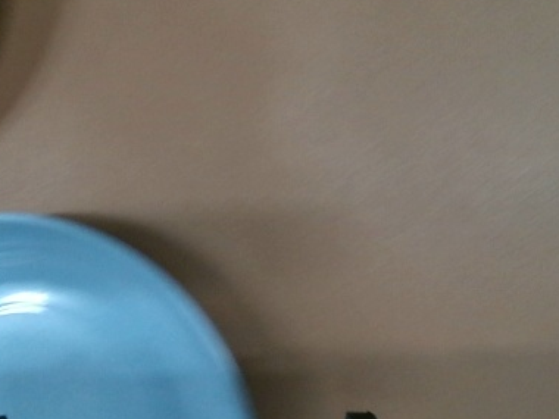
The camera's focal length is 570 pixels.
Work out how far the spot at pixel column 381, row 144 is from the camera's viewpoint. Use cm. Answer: approx. 23.4 centimeters
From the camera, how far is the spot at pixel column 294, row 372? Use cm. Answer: approx. 23.5 centimeters
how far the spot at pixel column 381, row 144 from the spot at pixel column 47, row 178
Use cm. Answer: approx. 14.2 centimeters
